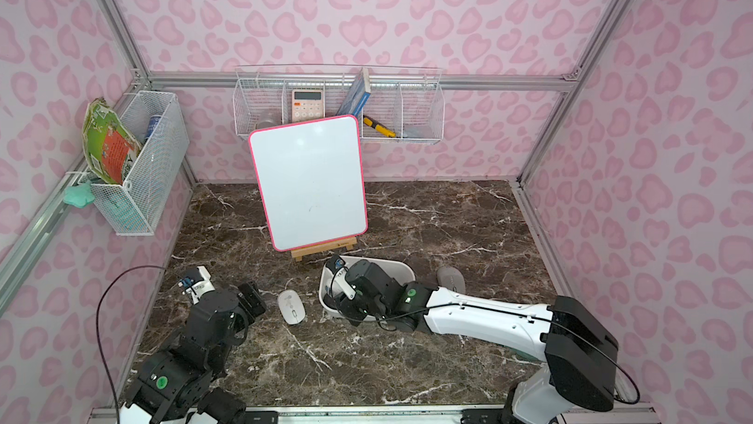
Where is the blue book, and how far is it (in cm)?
(357, 97), 89.2 cm
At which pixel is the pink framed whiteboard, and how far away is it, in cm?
(306, 200), 95.6 cm
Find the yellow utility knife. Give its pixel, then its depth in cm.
(381, 128), 99.5 cm
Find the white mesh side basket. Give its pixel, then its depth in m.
(136, 207), 0.747 m
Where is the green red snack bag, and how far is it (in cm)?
(110, 146), 75.6 cm
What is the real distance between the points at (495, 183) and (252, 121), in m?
0.847
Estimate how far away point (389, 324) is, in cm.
89.7
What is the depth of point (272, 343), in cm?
87.7
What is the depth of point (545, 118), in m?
1.086
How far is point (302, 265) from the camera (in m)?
1.019
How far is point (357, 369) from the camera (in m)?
0.832
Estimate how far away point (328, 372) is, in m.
0.831
